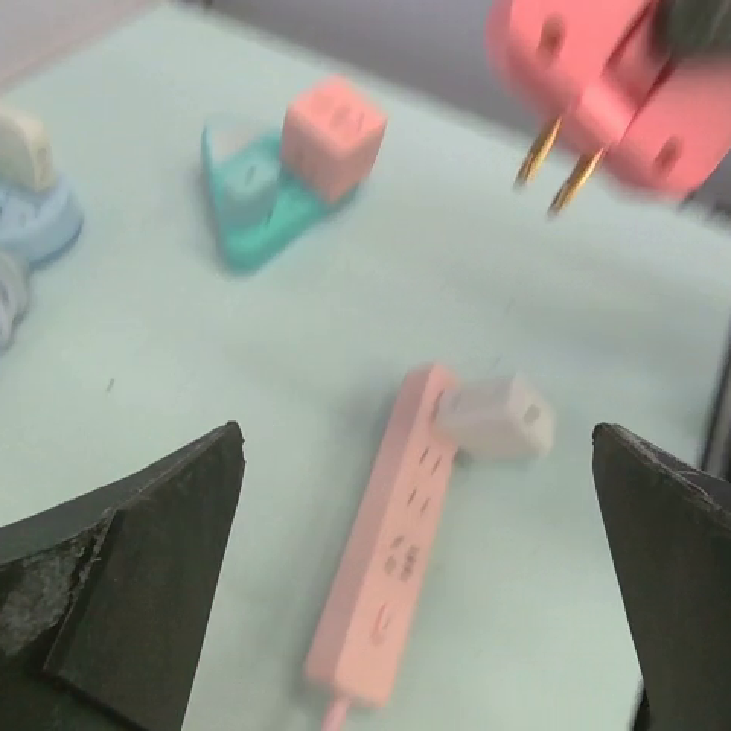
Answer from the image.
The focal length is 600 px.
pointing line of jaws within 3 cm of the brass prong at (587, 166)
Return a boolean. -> False
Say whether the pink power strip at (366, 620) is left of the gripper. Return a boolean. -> True
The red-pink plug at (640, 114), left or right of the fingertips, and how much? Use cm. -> Close to 5.2 cm to the right.
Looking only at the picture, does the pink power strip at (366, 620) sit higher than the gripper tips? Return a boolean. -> False.
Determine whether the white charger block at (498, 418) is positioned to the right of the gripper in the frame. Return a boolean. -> True
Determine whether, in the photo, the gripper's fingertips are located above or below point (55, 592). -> In the photo, the gripper's fingertips are above point (55, 592).
